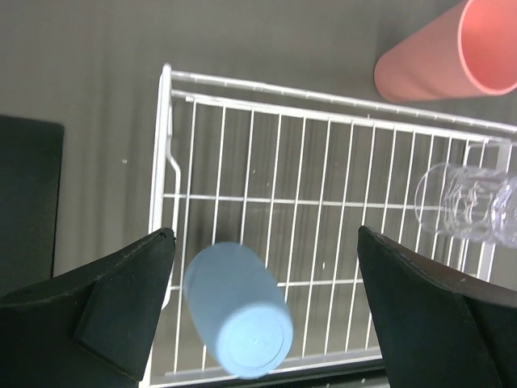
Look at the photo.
Input: Starting at the camera, which would the arm touch after the longer straight move, the pink cup seen at [415, 69] or the blue cup seen at [239, 311]?
Output: the pink cup
Input: If this photo were printed as a transparency, would the pink cup seen at [415, 69] appear on the left or right when viewed face-up?
Output: right
Input: From the camera, which is not to the left of the other, the pink cup seen at [415, 69] or the blue cup seen at [239, 311]?
Output: the pink cup
